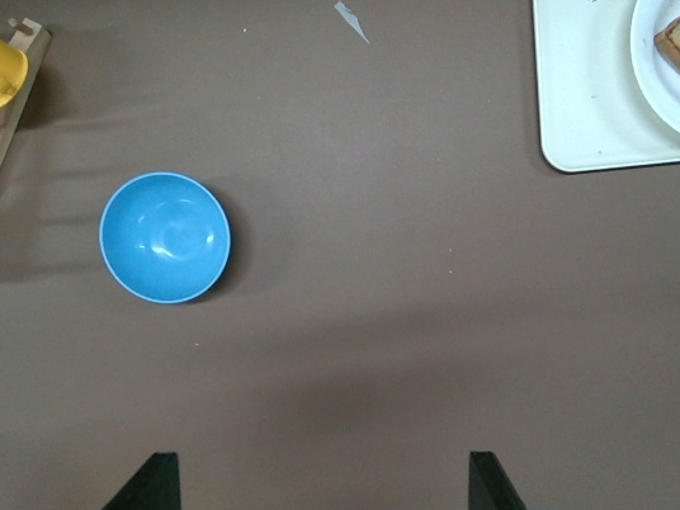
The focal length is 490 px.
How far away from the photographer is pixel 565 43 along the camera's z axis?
1.742 ft

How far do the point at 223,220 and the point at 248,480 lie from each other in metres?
0.309

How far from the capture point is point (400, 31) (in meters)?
0.536

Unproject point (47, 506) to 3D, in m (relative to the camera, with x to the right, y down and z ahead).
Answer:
(-0.351, 0.303, 0.584)

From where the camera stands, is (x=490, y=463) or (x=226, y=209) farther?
(x=226, y=209)

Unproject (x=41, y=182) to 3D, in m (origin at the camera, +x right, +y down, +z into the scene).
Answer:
(-0.333, -0.081, 0.560)

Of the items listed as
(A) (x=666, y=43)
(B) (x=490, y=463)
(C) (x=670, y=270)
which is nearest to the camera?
(B) (x=490, y=463)

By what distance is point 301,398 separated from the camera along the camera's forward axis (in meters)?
0.565

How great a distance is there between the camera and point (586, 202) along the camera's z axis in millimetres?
540

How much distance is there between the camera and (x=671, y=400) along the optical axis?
0.548 meters

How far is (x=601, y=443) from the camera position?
554mm

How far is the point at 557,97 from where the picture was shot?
1.748ft

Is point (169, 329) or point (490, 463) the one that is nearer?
point (490, 463)

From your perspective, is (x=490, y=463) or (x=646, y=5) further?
(x=646, y=5)

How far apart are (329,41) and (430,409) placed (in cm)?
42.6

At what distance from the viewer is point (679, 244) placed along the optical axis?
539mm

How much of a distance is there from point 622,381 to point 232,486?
18.63 inches

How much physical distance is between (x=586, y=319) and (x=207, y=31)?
528 millimetres

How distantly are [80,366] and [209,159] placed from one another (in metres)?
0.283

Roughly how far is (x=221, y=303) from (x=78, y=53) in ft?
1.026

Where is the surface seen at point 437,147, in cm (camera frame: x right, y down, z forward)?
(10.7, -11.7, 54.2)

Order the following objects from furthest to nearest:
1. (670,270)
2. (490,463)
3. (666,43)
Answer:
(670,270)
(666,43)
(490,463)

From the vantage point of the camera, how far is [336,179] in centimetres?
54.8
